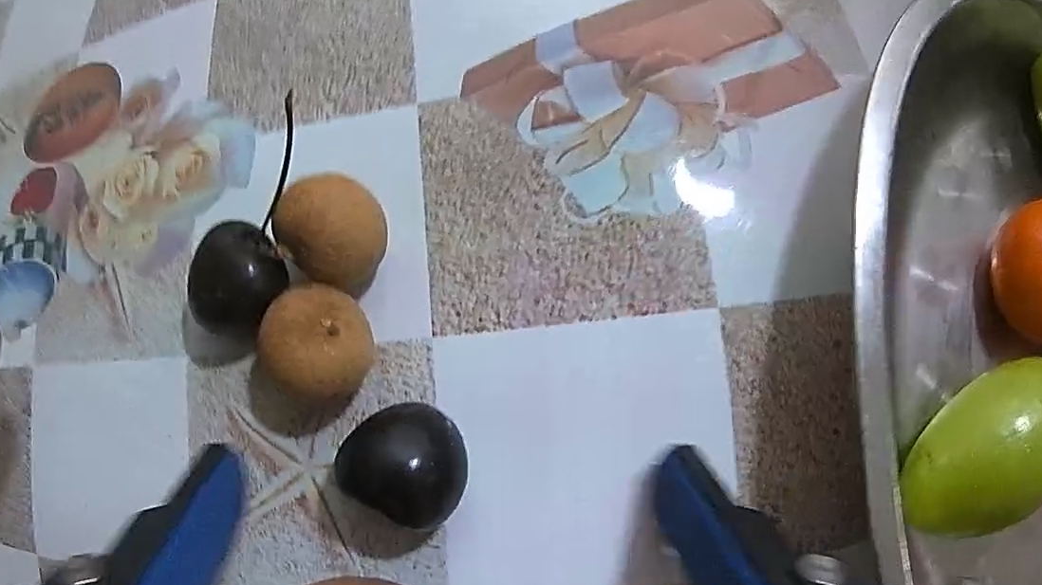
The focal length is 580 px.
(1) Does a leftward nudge carry the steel tray @ (x=923, y=174) toward the centre or away from the centre of the image?
Solution: Toward the centre
(2) If the stemmed cherry @ (x=233, y=276) and the dark plum traded places, would the dark plum then be on the left or right of the stemmed cherry @ (x=233, y=276) in the photo?
Solution: Left
(3) In a photo editor, should I drag the dark plum left or right to bring it horizontally closer to the stemmed cherry @ (x=233, y=276)?
Solution: Left
(4) To move the steel tray @ (x=923, y=174) farther from the middle of the picture, which way would it have to go, right or left?
Solution: Right
(5) If y grows downward from the top of the photo, does the dark plum have a smaller y than the stemmed cherry @ (x=233, y=276)?
Solution: No
